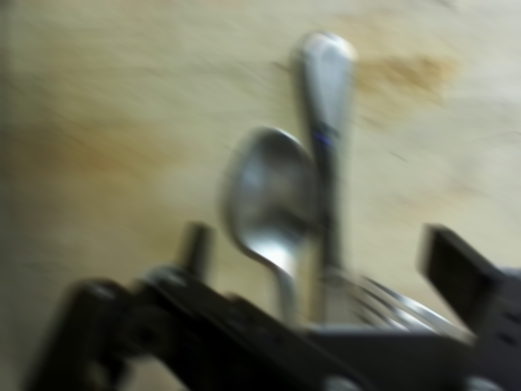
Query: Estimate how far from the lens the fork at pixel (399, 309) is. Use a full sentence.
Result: From the viewpoint of this photo, the fork at pixel (399, 309) is 8.2 inches away.
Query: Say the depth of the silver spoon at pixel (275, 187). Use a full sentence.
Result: Along the camera's viewing axis, the silver spoon at pixel (275, 187) is 7.3 inches out.
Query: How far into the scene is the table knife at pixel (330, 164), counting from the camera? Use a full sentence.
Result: The table knife at pixel (330, 164) has a depth from the camera of 7.7 inches.
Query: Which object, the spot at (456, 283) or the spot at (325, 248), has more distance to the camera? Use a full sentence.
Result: Between the spot at (456, 283) and the spot at (325, 248), the one lying at greater depth is the spot at (325, 248).
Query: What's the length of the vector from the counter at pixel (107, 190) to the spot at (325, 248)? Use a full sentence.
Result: From the counter at pixel (107, 190) to the spot at (325, 248) it is 4.3 inches.
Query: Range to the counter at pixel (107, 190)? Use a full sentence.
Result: The camera sees the counter at pixel (107, 190) at a depth of 7.4 inches.
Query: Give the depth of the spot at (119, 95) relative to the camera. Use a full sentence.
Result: The z-distance from the camera to the spot at (119, 95) is 7.3 inches.
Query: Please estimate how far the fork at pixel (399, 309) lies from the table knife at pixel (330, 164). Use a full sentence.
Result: Measured in 3D, the distance from the fork at pixel (399, 309) to the table knife at pixel (330, 164) is 3.3 inches.
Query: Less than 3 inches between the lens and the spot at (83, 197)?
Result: no
